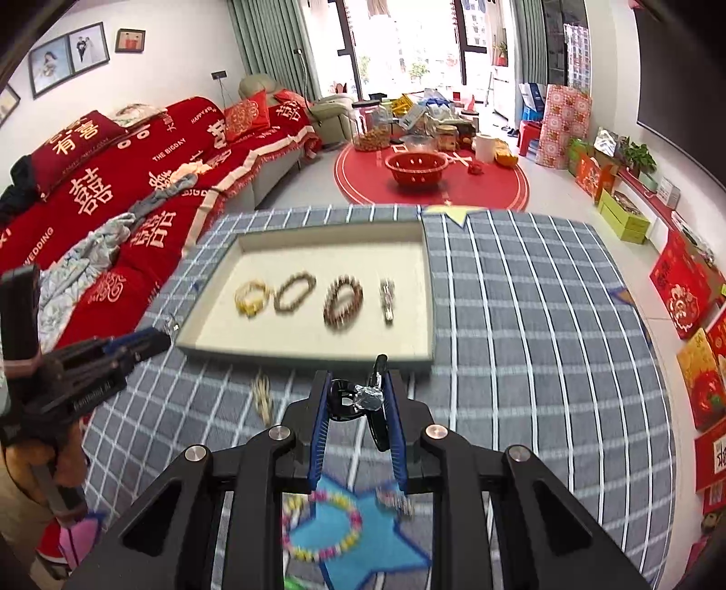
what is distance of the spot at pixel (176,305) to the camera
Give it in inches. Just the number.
15.1
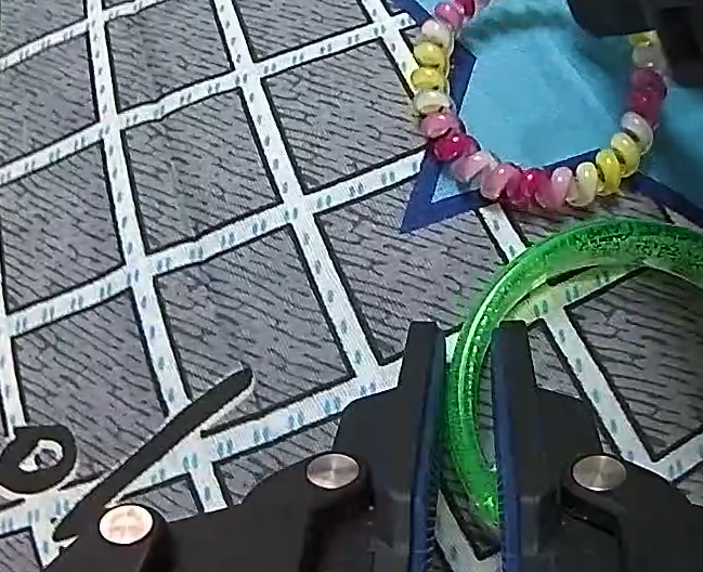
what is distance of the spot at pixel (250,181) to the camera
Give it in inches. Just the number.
6.1
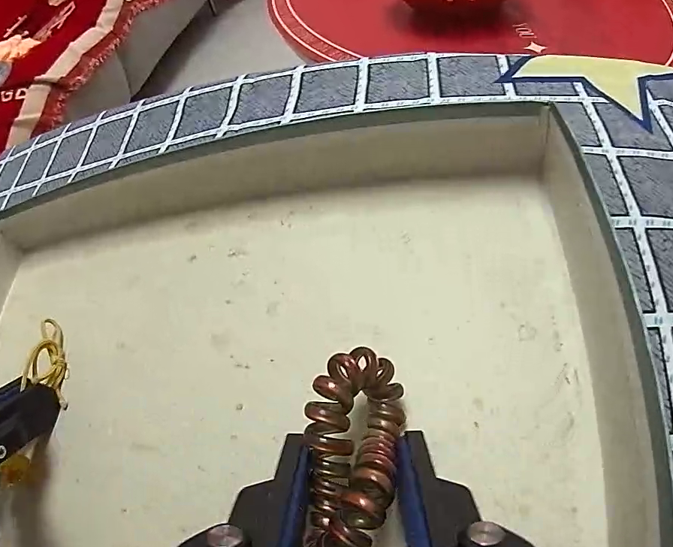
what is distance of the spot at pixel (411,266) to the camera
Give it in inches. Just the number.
6.4
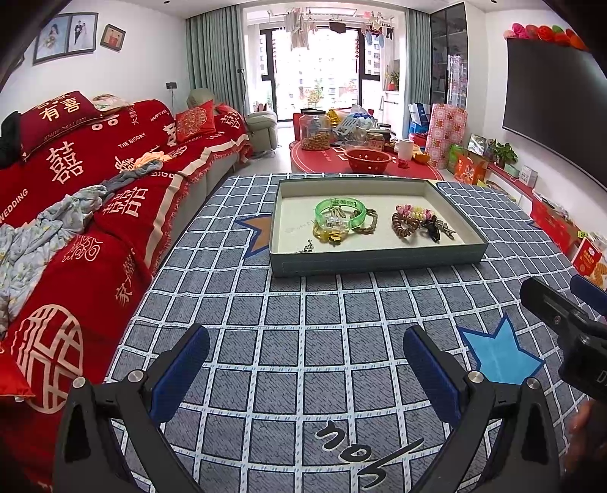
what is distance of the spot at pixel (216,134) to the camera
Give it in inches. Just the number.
64.4
